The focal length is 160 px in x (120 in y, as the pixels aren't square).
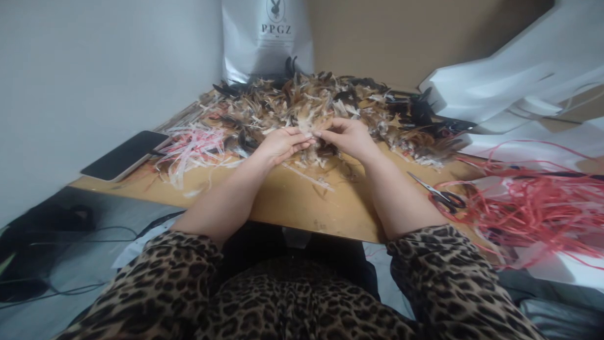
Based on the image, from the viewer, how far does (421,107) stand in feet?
1.846

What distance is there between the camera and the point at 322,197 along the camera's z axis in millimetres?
323

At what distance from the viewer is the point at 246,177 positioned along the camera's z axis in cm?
25.2

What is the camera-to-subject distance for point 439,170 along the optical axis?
410mm

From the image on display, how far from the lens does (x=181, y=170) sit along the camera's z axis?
1.039ft

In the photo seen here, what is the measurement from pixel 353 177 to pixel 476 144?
35.5 centimetres

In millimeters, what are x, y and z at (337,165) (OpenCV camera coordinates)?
(85, -16, 383)

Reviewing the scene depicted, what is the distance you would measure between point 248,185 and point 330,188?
17.3cm

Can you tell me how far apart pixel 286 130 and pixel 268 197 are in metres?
0.181

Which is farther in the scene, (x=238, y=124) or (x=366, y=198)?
(x=238, y=124)

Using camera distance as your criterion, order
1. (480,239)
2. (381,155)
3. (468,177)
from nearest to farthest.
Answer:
(381,155), (480,239), (468,177)

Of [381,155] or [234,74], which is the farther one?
[234,74]

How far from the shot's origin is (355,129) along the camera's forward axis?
0.251 m

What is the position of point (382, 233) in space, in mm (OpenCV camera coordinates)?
(149, 158, 299)

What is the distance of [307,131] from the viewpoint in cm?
29.7

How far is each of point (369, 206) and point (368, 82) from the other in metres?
0.618

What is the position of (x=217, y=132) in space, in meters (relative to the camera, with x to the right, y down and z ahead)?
(-0.213, -0.127, 0.380)

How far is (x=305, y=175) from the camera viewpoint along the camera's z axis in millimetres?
352

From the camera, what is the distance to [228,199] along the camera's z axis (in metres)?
0.238

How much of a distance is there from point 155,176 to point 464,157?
0.733 meters

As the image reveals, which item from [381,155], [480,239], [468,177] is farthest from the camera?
[468,177]

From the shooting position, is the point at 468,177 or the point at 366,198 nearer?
the point at 366,198

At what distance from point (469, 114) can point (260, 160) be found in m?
0.718
